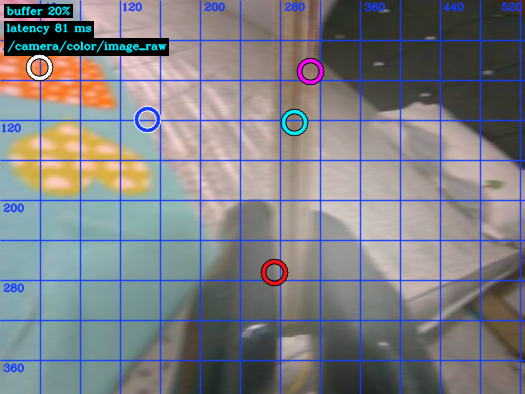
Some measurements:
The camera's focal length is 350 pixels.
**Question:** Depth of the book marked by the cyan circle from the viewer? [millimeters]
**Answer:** 79 mm

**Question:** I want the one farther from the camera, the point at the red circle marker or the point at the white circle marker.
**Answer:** the point at the white circle marker

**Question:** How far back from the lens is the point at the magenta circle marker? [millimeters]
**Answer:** 79 mm

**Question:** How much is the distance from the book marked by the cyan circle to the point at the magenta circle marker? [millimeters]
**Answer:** 12 mm

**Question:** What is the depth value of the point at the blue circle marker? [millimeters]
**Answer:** 485 mm

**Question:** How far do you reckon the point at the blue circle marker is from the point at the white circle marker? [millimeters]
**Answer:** 142 mm

